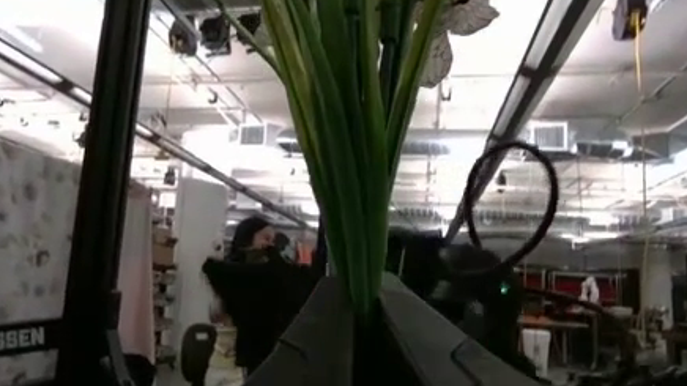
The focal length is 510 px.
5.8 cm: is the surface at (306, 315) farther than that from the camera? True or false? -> True
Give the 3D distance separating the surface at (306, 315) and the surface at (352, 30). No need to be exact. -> 5 cm or so.
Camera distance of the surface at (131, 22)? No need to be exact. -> Somewhere near 50 cm.
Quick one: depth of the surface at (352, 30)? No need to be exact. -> Roughly 10 cm.
